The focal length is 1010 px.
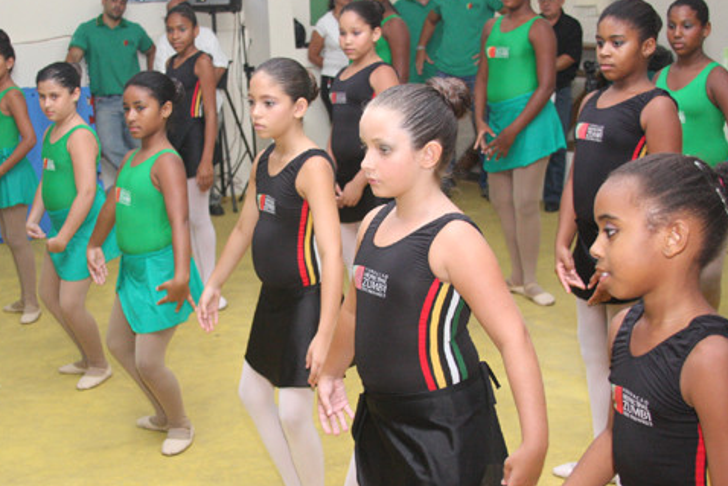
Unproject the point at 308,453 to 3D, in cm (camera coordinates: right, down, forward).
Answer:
(-17, 65, 309)

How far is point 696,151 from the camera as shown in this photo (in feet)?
13.2

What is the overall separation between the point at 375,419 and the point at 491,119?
12.1 ft

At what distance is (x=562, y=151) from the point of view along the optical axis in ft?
26.0

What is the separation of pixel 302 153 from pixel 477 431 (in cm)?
116

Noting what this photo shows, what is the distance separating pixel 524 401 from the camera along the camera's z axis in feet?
6.35

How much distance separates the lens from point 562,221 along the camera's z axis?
3496 millimetres

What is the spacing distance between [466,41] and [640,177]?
265 inches

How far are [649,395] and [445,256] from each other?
0.51 m

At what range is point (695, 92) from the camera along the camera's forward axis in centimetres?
398

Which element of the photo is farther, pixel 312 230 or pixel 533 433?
pixel 312 230

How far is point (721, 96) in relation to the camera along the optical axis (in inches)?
155

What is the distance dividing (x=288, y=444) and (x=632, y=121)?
1.51m

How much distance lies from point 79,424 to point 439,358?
2.57 metres

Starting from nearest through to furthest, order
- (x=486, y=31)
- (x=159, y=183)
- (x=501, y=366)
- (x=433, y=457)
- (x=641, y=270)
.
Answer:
(x=641, y=270), (x=433, y=457), (x=159, y=183), (x=501, y=366), (x=486, y=31)

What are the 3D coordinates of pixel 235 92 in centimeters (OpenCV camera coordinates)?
(-113, -132, 881)

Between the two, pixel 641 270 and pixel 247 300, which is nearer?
pixel 641 270

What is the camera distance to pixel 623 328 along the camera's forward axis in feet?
6.18

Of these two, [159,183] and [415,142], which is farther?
[159,183]

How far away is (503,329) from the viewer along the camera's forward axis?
198 centimetres

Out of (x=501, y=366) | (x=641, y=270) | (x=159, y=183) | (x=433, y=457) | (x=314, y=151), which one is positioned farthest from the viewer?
(x=501, y=366)

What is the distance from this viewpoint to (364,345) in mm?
2195

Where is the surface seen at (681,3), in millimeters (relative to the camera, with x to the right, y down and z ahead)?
(1216, -916, 3908)
